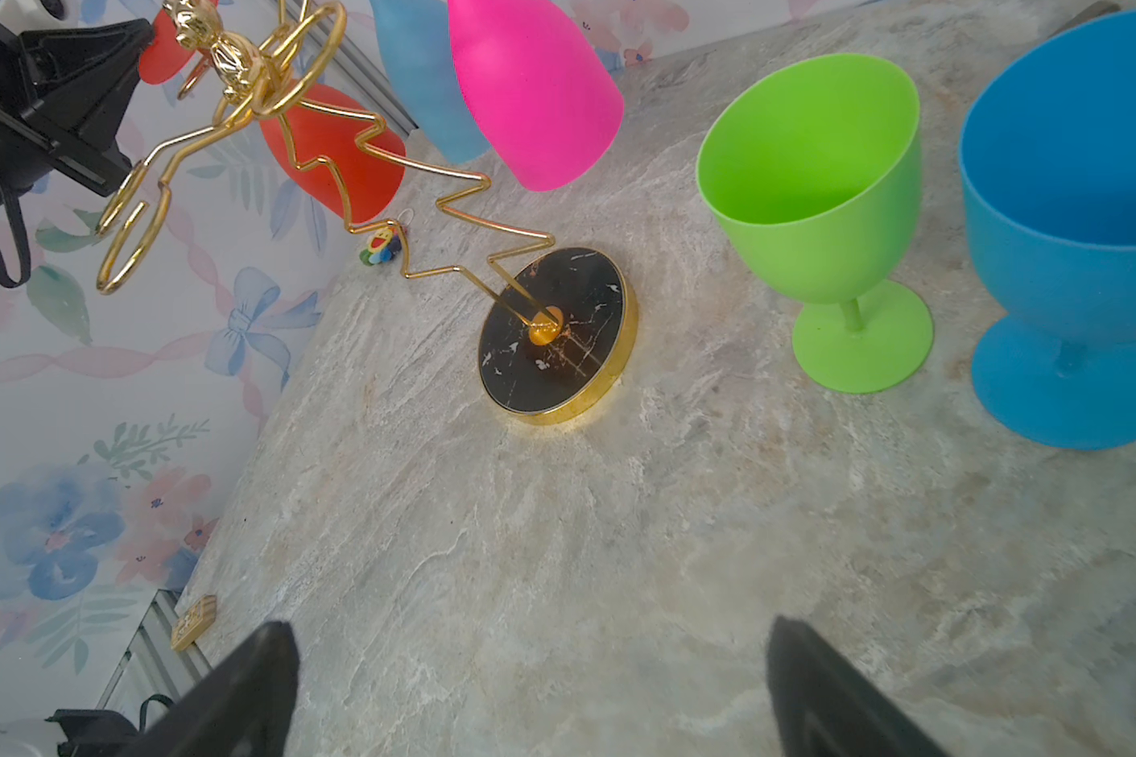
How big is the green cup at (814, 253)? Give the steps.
Physical size: about 18.3 cm
Endpoints: (804, 61), (822, 385)
Size in pixels = sqrt((822 - 804)^2 + (385 - 61)^2) = 324 px
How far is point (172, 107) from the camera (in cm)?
66.7
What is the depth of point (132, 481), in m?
0.673
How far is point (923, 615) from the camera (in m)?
0.264
